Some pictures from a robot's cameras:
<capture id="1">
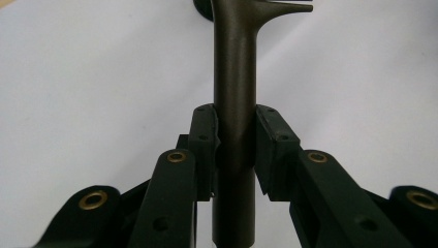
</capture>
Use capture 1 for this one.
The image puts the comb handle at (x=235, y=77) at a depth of 3.2 inches.
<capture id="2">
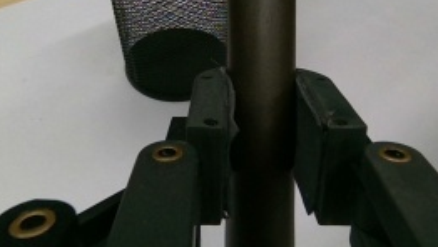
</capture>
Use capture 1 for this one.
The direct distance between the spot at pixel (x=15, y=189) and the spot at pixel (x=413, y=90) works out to 15.5 inches.
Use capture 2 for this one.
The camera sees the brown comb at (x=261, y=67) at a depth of 3.2 inches.
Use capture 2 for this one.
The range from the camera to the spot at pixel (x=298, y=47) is 12.2 inches.
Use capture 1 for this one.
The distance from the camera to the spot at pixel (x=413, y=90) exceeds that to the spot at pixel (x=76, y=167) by 1.3 inches.
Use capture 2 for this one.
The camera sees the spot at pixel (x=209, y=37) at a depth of 9.1 inches.
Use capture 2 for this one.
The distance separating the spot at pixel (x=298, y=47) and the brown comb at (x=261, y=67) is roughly 9.5 inches.
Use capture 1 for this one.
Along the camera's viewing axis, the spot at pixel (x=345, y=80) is 9.3 inches out.
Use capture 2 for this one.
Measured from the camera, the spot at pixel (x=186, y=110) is 10.2 inches away.
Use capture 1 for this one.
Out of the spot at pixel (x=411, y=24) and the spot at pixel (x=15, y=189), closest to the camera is the spot at pixel (x=15, y=189).
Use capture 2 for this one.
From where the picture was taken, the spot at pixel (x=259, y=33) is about 3.2 inches away.
